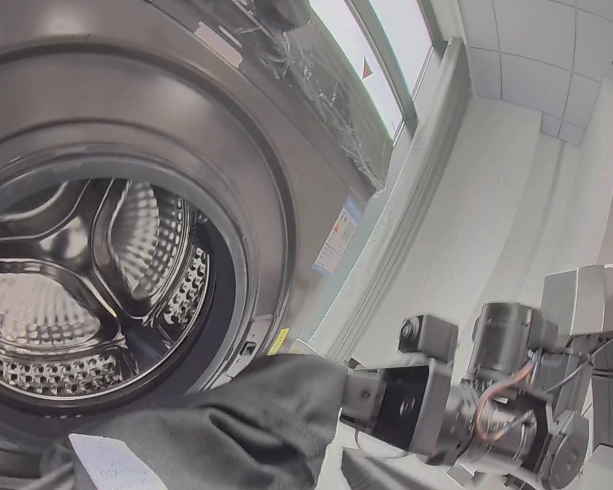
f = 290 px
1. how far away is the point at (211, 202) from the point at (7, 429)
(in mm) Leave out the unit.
295
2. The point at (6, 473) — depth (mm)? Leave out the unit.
121
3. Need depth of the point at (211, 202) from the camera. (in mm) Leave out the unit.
242
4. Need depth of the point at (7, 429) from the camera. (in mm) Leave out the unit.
128
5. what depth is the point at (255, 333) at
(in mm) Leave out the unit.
362
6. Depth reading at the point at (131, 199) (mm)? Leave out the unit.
448
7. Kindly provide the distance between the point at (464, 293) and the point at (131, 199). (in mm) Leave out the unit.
2312
